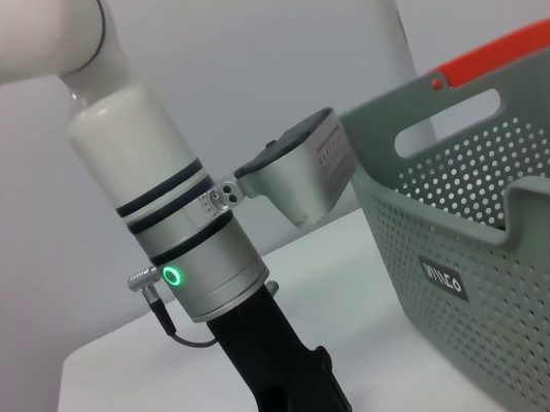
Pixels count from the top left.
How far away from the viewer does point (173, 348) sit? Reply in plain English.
The depth of point (173, 348) is 70.4 centimetres.
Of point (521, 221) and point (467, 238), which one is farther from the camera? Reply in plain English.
Depth comparison of point (467, 238) and point (521, 221): the farther is point (467, 238).
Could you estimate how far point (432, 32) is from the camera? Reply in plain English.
The distance between the lens and point (432, 32) is 76.5 centimetres.
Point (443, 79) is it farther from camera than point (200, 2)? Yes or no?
no
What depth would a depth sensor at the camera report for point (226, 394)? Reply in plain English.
The distance from the camera to point (226, 394) is 58.0 centimetres.
